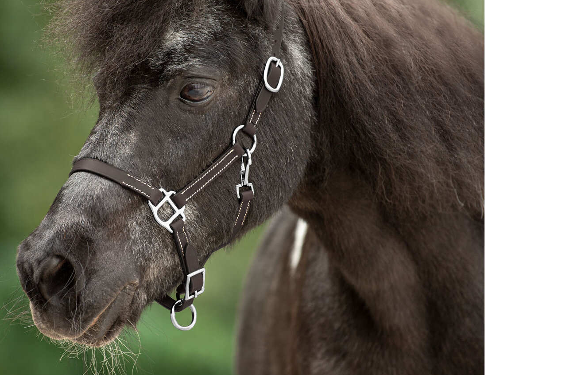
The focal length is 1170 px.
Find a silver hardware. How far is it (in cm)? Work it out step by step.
Position in the image: (245, 173)
Endpoints: (239, 197), (249, 149)
Span in the image = √((249 − 239)² + (197 − 149)²) = 49 px
Physical span ≈ 5.5 cm
Depth = focal length × physical span ÷ span in the image = 1170 × 5.5 ÷ 49 = 131.3 cm
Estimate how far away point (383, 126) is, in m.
1.350
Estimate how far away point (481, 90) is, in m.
1.443
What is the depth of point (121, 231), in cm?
123.5
